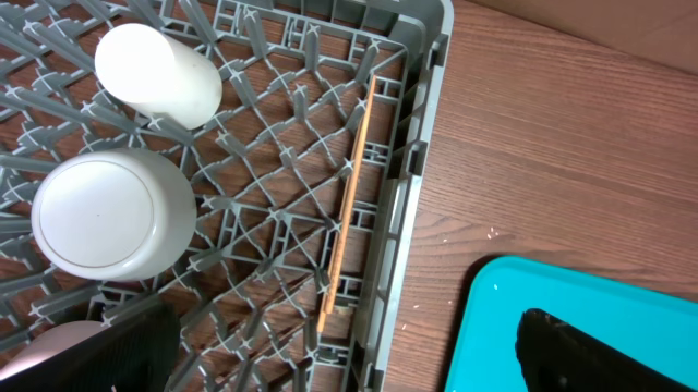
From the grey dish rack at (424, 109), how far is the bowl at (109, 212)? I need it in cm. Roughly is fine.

26

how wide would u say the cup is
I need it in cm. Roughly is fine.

6

